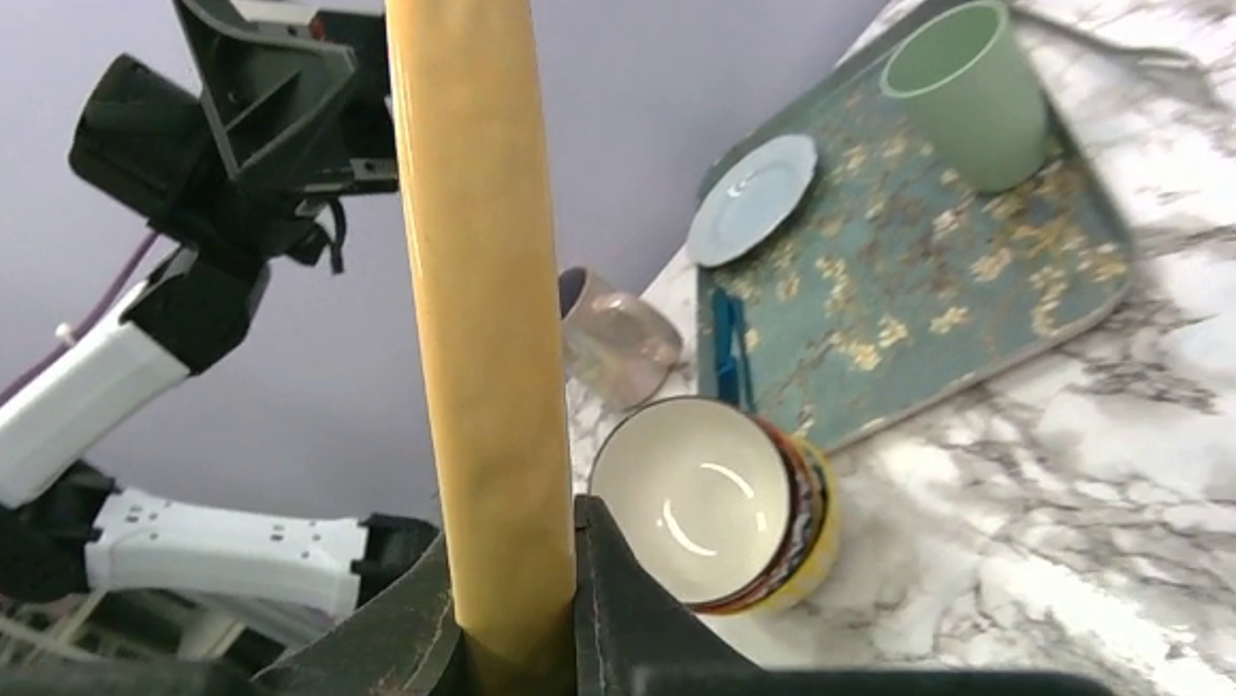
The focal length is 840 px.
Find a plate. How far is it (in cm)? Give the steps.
Location: (763, 188)
Opposite edges: (693, 259), (810, 142)
Size in pixels = sqrt((810 - 693)^2 + (259 - 142)^2) = 165 px
Actual size ≈ 14.7 cm
Distance from the camera = focal length * actual size / size in pixels = 840 * 14.7 / 165 = 74.8 cm
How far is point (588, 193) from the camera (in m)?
0.878
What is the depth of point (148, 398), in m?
0.532
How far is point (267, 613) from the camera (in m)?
0.909
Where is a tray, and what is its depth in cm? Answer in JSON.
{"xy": [904, 289], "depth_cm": 58.1}
